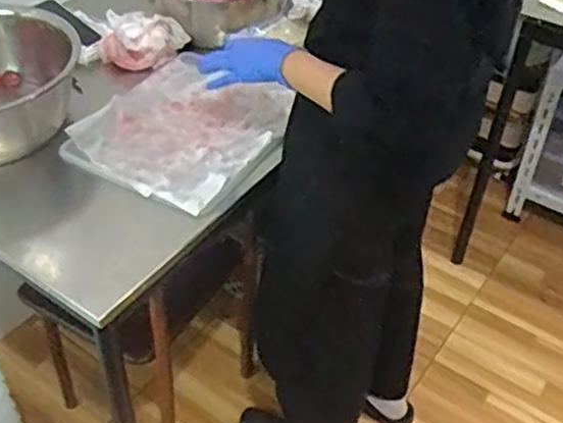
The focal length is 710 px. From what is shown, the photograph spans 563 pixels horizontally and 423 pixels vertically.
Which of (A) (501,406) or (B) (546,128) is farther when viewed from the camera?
(B) (546,128)

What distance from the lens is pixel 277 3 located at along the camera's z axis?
1267 mm

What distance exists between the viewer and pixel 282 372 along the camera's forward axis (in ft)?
4.53

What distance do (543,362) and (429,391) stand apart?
28.3cm

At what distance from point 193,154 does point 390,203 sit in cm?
35.6

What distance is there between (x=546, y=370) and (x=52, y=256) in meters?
1.09

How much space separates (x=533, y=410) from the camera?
1530 millimetres

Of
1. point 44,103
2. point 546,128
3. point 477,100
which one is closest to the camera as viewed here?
point 44,103

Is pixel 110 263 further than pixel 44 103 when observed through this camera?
Yes

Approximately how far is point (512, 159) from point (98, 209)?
121.2 cm

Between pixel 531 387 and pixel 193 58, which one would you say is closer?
pixel 193 58

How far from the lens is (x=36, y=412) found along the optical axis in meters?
1.45

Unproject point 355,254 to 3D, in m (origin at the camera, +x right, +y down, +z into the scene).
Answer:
(0.126, 0.073, 1.228)

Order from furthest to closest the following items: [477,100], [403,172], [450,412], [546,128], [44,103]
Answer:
[546,128], [450,412], [403,172], [477,100], [44,103]

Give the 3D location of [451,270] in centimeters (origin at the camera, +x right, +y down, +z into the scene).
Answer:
(41.9, 14.6, 178.7)

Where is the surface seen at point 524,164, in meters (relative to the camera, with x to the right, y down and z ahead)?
(0.613, -0.119, 1.827)

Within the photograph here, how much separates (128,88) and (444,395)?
92.0 centimetres

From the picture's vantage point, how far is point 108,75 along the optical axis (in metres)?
1.19

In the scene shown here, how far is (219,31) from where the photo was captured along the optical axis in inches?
46.94

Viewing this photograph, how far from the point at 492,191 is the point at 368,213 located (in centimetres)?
84.8

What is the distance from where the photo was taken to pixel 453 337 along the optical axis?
165.1 centimetres

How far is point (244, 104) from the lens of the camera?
110.6cm

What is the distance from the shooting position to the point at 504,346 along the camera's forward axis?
1.65 m
